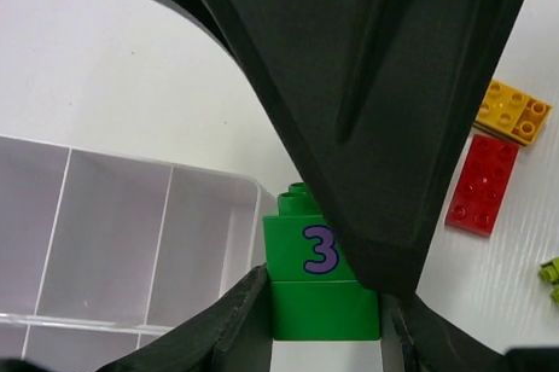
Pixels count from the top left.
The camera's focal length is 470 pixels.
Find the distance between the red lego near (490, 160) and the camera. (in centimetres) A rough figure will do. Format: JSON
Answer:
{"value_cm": 32}
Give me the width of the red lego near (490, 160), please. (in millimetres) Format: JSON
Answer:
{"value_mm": 30}
